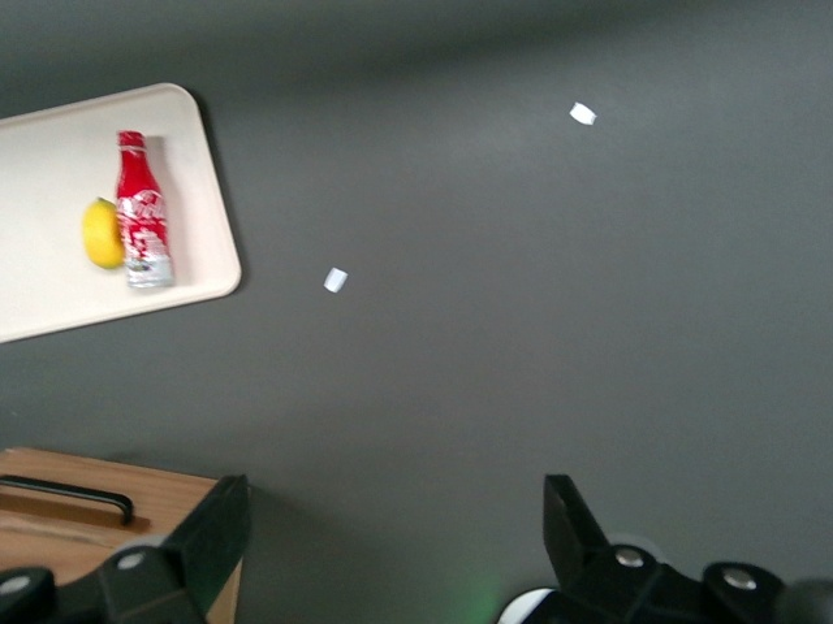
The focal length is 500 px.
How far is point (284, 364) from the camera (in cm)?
64.8
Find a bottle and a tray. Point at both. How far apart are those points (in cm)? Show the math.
Bottle: at (139, 204), depth ≈ 58.3 cm
Tray: at (59, 152), depth ≈ 62.0 cm
Offset in the image plane ≈ 14.3 cm
Depth offset = 62.0 - 58.3 = 3.7 cm
Distance = sqrt(offset in the image plane^2 + depth offset^2) = sqrt(14.3^2 + 3.7^2) = 14.8 cm
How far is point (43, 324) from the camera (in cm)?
64.6
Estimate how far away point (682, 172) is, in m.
0.621
